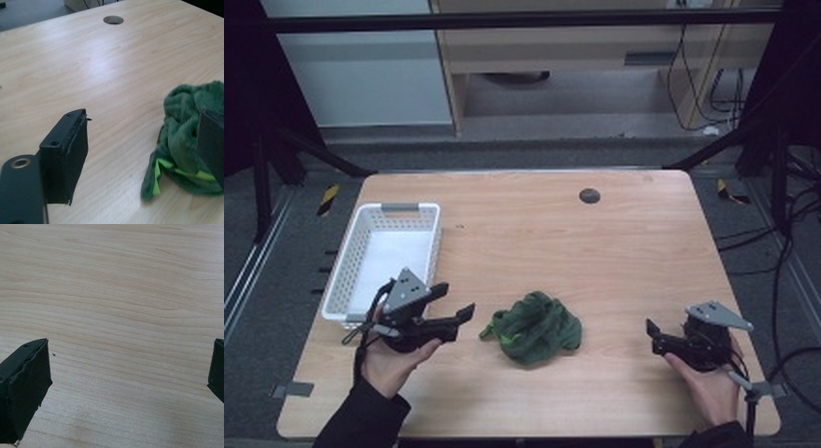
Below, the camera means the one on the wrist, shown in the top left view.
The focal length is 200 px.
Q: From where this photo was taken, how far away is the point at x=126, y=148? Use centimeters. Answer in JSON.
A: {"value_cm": 24.6}
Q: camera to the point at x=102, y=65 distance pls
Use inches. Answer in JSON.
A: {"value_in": 14.1}
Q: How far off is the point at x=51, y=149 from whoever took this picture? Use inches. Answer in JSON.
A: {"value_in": 2.8}
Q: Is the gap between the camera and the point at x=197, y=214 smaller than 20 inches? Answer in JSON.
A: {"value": true}
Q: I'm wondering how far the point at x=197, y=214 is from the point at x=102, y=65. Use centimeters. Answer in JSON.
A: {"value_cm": 26.4}
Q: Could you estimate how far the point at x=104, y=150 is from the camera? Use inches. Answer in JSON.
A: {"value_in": 9.6}
